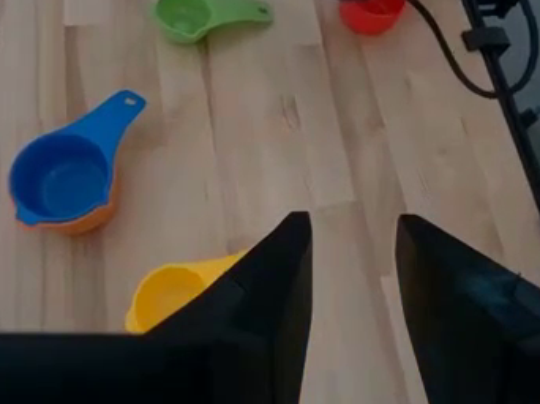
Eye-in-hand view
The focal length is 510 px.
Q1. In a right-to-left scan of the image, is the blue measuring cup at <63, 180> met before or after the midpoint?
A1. after

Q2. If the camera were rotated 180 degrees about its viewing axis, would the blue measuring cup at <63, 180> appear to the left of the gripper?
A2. no

